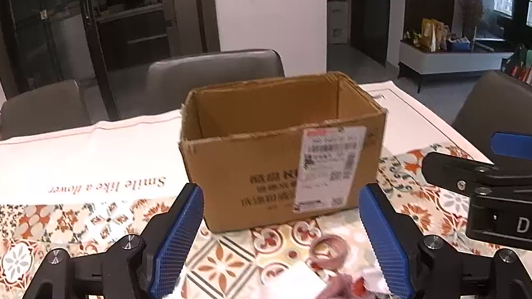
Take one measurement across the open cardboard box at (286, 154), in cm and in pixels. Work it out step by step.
Real size ≈ 20.9 cm
Edges: (275, 77), (296, 221)
Size in the image = √((296 - 275)² + (221 - 77)²) = 146 px
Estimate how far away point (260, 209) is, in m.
0.329
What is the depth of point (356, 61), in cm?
304.1
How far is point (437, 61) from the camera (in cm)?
212.1
